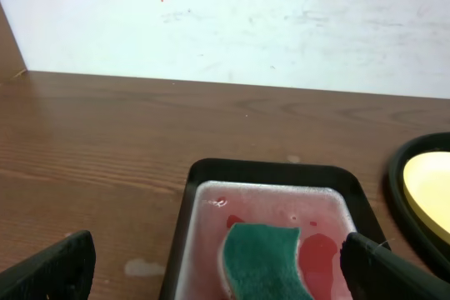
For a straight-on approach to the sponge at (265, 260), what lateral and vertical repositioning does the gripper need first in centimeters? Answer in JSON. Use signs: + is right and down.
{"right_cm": 4.0, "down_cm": 11.4}

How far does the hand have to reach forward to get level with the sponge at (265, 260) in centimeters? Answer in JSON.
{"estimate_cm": 9.5}

